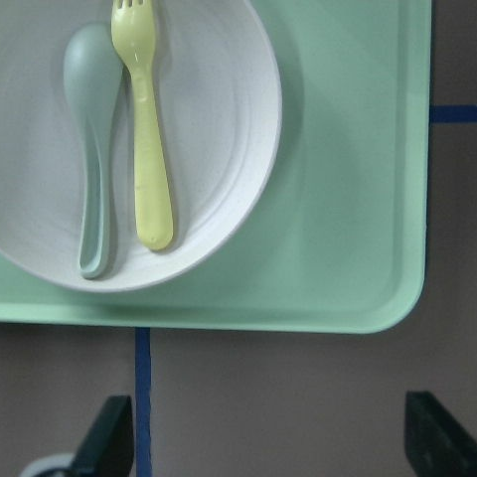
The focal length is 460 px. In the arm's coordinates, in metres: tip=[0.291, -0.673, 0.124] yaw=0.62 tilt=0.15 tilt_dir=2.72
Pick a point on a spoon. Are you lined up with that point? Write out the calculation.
Spoon: pixel (93, 69)
Going straight down, the gripper lands at: (269, 341)
Error right in the picture ≈ -0.096 m
Error up in the picture ≈ 0.160 m
Picture right, in the arm's axes = (cos(yaw), sin(yaw)) = (cos(0.62), sin(0.62)) = (0.814, 0.581)
Picture up, in the arm's axes = (-sin(yaw), cos(yaw)) = (-0.581, 0.814)
Move = error right × picture right + error up × picture up = -0.096 × (0.814, 0.581) + 0.160 × (-0.581, 0.814) = (-0.171, 0.074) m
New position = tip + move = (0.291, -0.673) + (-0.171, 0.074) = (0.120, -0.599) m
Length of the move = √((-0.171)² + 0.074²) = 0.186 m
Lined up (within 0.02 m)? 0.186 ≥ 0.02, so no
